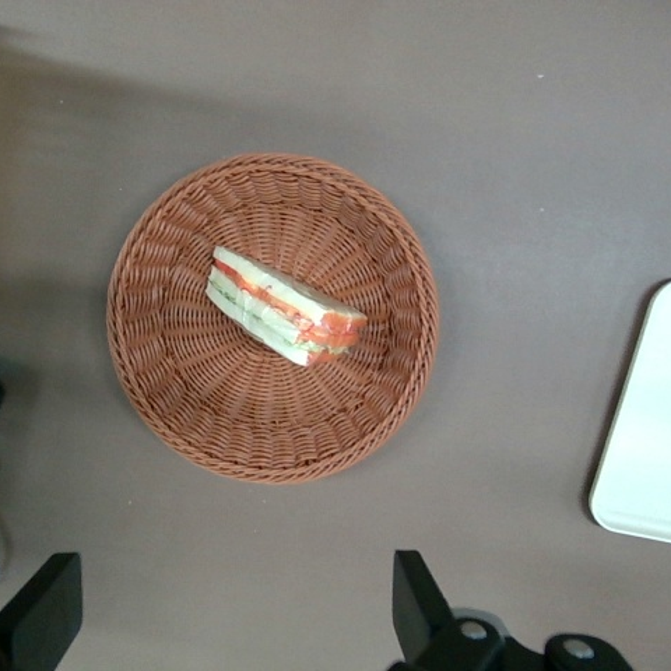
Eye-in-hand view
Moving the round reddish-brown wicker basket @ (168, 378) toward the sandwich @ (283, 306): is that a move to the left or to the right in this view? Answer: right
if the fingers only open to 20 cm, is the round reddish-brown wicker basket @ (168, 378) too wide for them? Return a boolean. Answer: true
